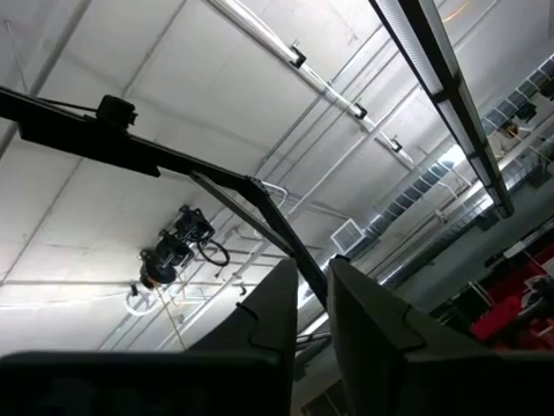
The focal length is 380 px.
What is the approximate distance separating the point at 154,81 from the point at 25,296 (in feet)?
5.696

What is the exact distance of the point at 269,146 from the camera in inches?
111.17

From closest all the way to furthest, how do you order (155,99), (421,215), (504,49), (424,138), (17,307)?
(155,99), (17,307), (504,49), (424,138), (421,215)

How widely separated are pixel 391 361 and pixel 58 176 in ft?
7.841

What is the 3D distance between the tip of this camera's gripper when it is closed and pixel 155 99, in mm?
2173

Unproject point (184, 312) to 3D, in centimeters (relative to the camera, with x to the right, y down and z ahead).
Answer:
(-90.4, 101.6, 361.5)

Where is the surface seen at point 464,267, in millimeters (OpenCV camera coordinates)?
(2435, 772, 4841)

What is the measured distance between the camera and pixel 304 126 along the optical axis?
2878 millimetres

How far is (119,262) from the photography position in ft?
9.183

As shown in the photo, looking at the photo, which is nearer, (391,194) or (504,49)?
(504,49)

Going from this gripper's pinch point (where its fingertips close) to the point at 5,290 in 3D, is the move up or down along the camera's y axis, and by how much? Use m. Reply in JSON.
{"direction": "down", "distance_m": 0.517}

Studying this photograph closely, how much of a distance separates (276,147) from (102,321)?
206.6 cm

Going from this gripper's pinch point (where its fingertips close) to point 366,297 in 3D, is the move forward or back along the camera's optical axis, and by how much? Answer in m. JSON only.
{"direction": "back", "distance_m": 0.031}

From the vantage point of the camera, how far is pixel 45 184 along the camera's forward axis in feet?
6.798

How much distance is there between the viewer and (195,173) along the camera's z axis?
0.806m

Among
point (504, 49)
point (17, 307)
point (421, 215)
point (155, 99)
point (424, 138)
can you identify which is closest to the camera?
point (155, 99)

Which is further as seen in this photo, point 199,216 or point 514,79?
point 514,79

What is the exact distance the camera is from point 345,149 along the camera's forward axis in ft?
11.039

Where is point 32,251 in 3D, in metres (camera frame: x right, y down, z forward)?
(-1.532, 0.271, 2.311)

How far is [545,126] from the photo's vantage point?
14.263 feet

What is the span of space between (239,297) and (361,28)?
2.750m

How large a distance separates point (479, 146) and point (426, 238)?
7.983 ft

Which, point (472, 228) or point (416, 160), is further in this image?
point (472, 228)

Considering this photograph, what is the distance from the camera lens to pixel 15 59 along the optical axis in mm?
1586

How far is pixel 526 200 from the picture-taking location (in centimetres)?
468.3

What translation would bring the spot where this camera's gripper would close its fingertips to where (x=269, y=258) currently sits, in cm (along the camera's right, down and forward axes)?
(-8.8, 49.8, 374.3)

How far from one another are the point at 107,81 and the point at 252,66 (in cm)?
83.9
